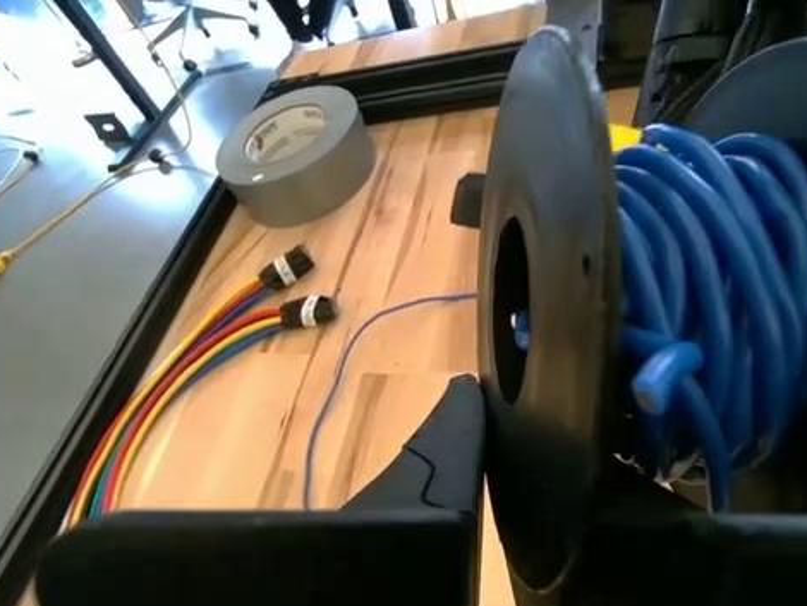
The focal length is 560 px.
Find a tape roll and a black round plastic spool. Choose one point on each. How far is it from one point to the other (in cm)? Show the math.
Tape roll: pixel (297, 153), depth ≈ 46.3 cm
Black round plastic spool: pixel (548, 275), depth ≈ 7.2 cm
Offset across the image ≈ 17.6 cm
Depth offset = 46.3 - 7.2 = 39.1 cm
Total distance = sqrt(offset across the image^2 + depth offset^2) = sqrt(17.6^2 + 39.1^2) = 42.9 cm
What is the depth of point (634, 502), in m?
0.061
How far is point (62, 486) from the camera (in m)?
0.364
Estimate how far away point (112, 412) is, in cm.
39.8
